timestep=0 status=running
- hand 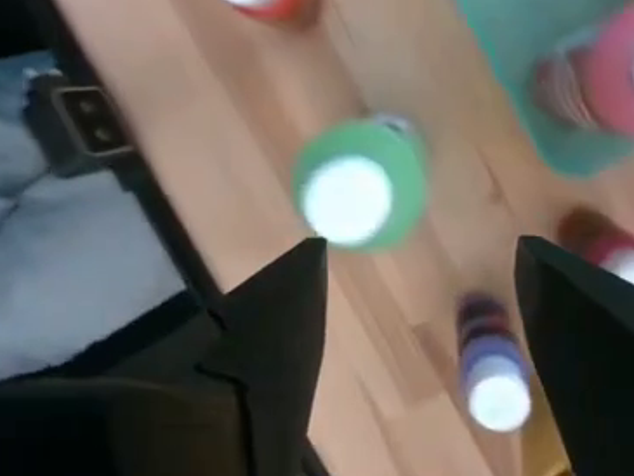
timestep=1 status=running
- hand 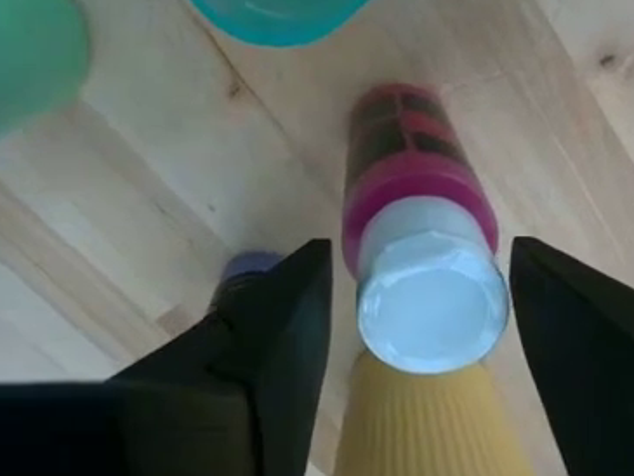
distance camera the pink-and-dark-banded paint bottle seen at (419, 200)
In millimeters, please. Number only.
111
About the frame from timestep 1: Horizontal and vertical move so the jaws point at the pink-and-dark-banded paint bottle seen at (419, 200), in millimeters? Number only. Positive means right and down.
[-3, -11]
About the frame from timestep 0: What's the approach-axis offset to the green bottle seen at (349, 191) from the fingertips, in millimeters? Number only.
73
